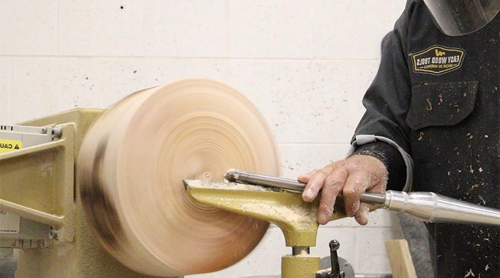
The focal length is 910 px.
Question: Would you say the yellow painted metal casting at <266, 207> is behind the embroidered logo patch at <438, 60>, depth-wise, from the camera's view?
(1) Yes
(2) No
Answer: 2

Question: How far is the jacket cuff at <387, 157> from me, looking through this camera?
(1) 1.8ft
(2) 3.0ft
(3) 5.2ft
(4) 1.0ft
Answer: 3

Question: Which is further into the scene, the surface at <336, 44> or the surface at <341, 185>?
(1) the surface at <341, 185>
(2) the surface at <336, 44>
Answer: 2

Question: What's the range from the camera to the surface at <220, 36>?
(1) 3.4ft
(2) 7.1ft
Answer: 2

